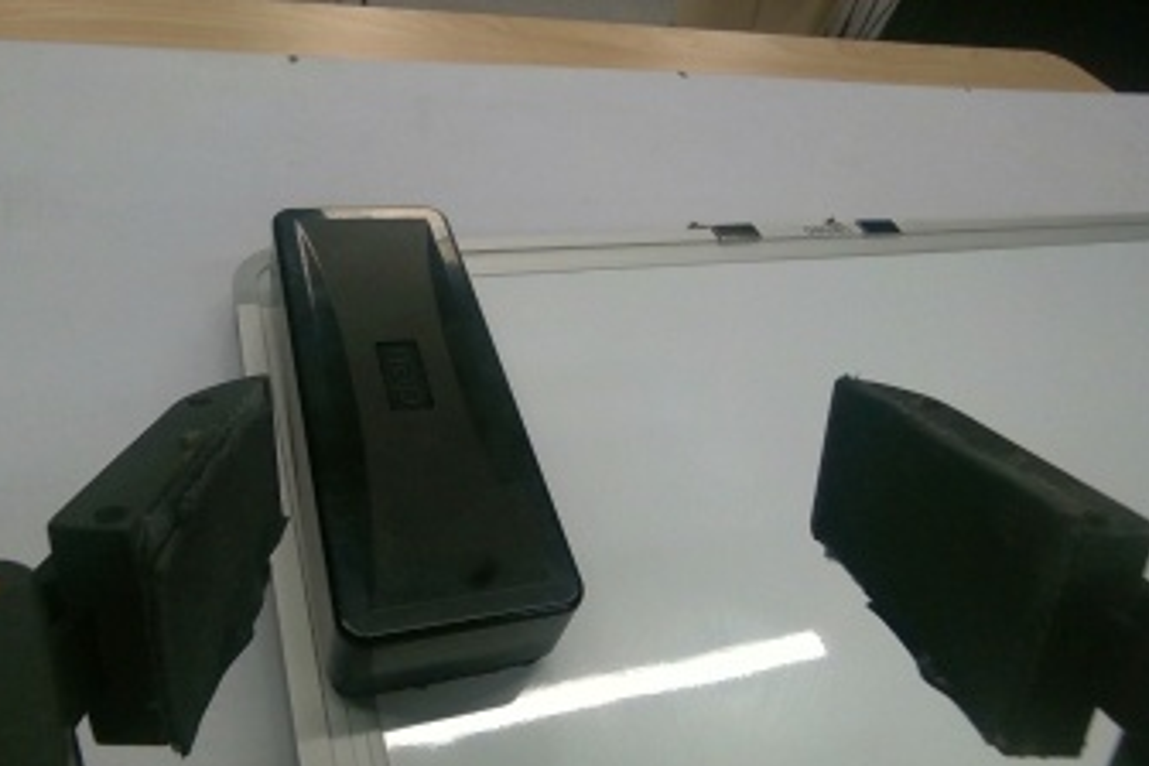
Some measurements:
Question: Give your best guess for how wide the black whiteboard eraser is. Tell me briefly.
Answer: 4.8 cm wide.

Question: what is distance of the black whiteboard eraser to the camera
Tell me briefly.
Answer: 16.6 cm, roughly.

